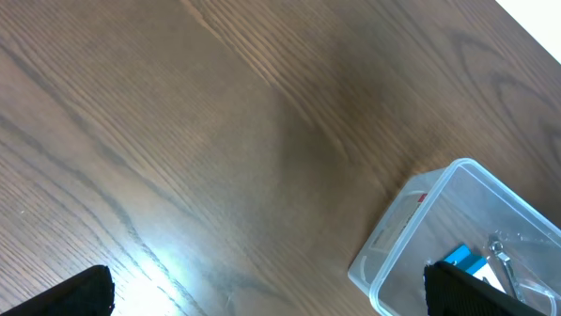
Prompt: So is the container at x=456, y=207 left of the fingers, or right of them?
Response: right

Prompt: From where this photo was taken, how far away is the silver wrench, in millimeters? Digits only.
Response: 418

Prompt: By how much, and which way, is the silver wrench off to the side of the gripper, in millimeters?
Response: right: 299

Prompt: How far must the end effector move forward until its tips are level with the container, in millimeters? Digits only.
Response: 280

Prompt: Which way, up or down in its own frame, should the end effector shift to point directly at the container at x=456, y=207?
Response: down

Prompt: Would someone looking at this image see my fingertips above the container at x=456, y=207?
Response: no

